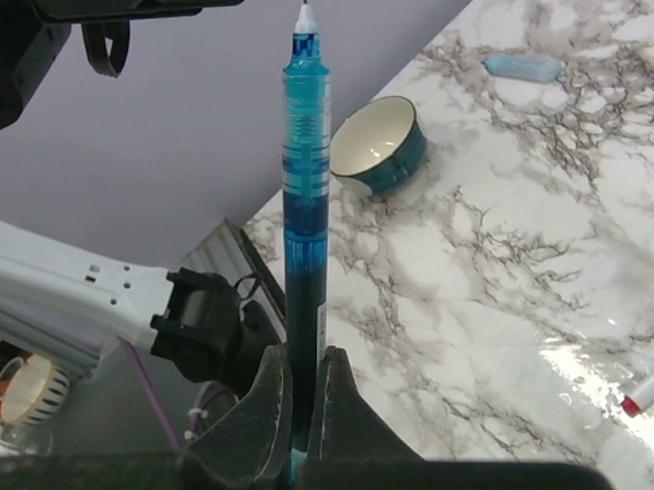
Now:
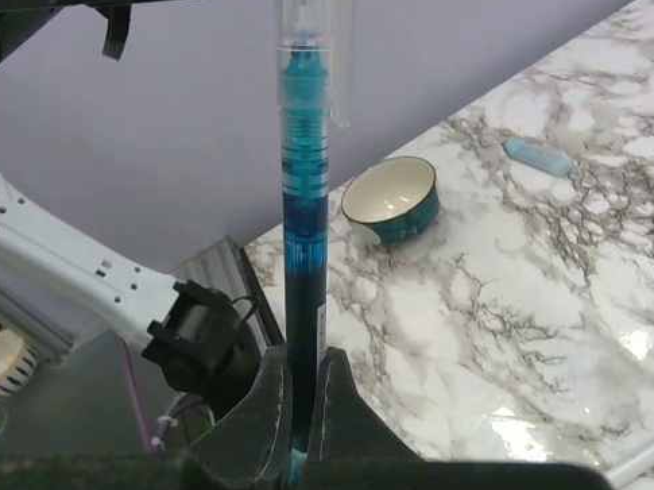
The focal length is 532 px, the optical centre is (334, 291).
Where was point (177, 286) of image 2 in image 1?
[170, 276]
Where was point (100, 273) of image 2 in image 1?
[90, 278]
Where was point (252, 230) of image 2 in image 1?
[248, 208]
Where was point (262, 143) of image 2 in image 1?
[237, 118]
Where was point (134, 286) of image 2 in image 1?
[127, 285]
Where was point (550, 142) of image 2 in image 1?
[533, 48]
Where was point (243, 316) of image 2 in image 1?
[246, 294]
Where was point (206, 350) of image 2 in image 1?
[214, 333]
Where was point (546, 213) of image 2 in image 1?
[539, 125]
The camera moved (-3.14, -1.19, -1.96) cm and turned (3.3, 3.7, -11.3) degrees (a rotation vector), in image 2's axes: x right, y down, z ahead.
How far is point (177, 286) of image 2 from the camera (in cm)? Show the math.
Match in image 1: (170, 276)
Lens distortion: small
With the camera's turn undone = (170, 276) rotated by (-3.3, -3.7, 11.3) degrees = (135, 271)
Parallax in x = 135 − 177 = -42 px
Pixels from centre = 135 − 334 = -199 px
Depth = (focal length × move right − pixels from centre × move ahead) / parallax = (532 × (-3.14) − (-199) × (-1.96)) / (-42) = (-1670.48 − 390.04) / (-42) = -2060.52 / (-42) = 49.1 cm
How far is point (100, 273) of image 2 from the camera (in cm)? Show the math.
Match in image 1: (90, 278)
Lens distortion: small
With the camera's turn undone = (90, 278) rotated by (-3.3, -3.7, 11.3) degrees = (52, 256)
Parallax in x = 52 − 100 = -48 px
Pixels from centre = 52 − 334 = -282 px
Depth = (focal length × move right − pixels from centre × move ahead) / parallax = (532 × (-3.14) − (-282) × (-1.96)) / (-48) = (-1670.48 − 552.72) / (-48) = -2223.2 / (-48) = 46.3 cm
